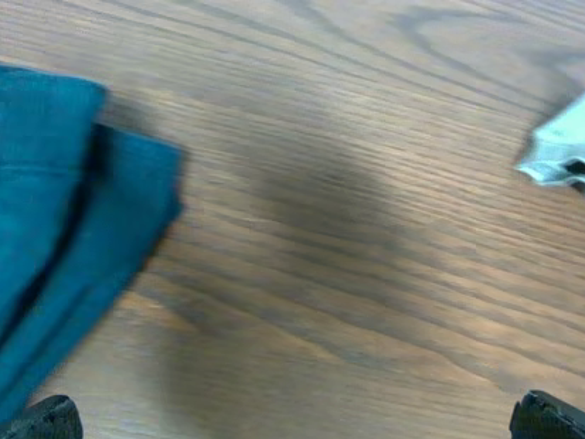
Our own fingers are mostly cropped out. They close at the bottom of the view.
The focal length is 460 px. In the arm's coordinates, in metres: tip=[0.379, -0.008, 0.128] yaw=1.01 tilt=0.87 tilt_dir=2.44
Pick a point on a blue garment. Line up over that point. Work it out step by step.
Blue garment: at (9, 203)
Where the gripper would land: (246, 437)
Error right in the image ~ -0.100 m
Error up in the image ~ 0.081 m
Image right, in the arm's axes = (cos(yaw), sin(yaw)) = (cos(1.01), sin(1.01)) = (0.532, 0.847)
Image up, in the arm's axes = (-sin(yaw), cos(yaw)) = (-0.847, 0.532)
Move = error right * image right + error up * image up = -0.100 * (0.532, 0.847) + 0.081 * (-0.847, 0.532) = (-0.122, -0.042) m
New position = tip + move = (0.379, -0.008) + (-0.122, -0.042) = (0.257, -0.050) m
Distance to move = sqrt((-0.122)**2 + (-0.042)**2) = 0.129 m
Already lined up (within 0.02 m)? 0.129 >= 0.02, so no
